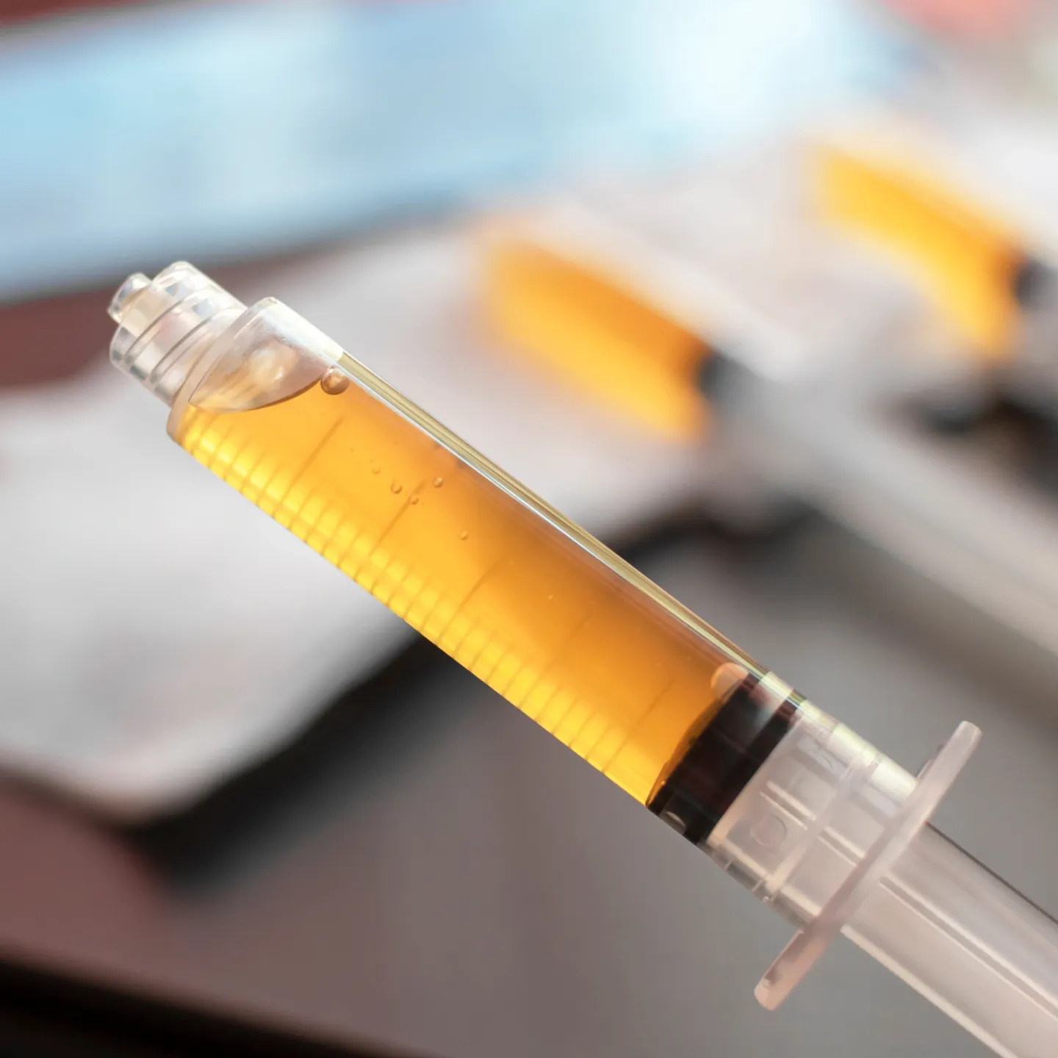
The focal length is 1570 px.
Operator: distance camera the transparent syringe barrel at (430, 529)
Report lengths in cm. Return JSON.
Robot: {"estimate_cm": 11.4}
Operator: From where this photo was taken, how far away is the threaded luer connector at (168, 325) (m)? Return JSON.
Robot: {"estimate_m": 0.115}
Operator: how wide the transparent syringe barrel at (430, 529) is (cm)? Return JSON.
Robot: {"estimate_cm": 1.2}
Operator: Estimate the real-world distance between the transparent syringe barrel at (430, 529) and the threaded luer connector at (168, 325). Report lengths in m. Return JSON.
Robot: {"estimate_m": 0.024}
